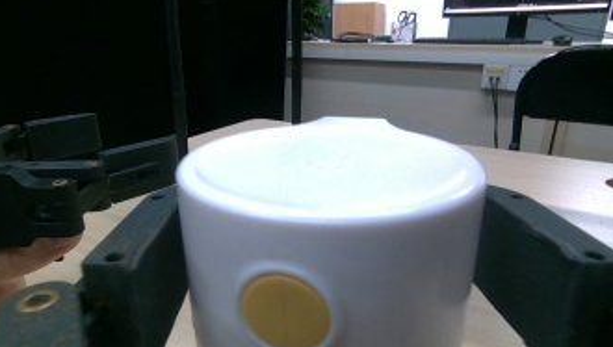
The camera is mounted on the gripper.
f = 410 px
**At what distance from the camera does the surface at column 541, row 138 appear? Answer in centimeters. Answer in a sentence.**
The z-distance from the camera to the surface at column 541, row 138 is 140.9 centimeters.

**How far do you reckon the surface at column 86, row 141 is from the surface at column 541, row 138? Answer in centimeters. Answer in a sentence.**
The 3D distance between the surface at column 86, row 141 and the surface at column 541, row 138 comes to 150.2 centimeters.

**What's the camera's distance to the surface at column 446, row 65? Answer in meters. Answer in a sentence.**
The surface at column 446, row 65 lies at roughly 1.547 meters from the camera.

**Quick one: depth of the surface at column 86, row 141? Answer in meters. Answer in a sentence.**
From the lens, the surface at column 86, row 141 is about 0.241 meters away.

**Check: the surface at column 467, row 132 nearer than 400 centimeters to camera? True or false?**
true

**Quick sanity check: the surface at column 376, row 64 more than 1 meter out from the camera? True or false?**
true

